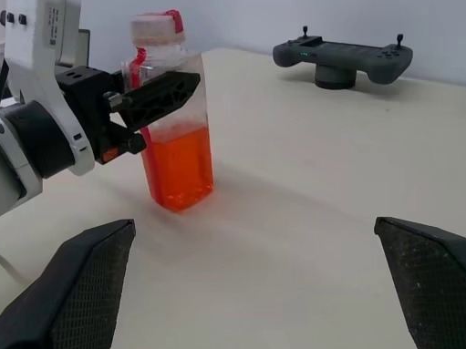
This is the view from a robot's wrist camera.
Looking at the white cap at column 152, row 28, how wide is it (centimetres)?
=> around 2.0 cm
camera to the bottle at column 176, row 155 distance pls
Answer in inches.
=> around 11.7 in
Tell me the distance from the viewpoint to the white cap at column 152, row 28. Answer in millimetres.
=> around 241 mm
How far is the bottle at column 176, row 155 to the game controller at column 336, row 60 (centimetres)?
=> around 35.3 cm
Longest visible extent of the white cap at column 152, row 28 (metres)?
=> around 0.035 m
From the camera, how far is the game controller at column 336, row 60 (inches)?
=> around 20.7 in
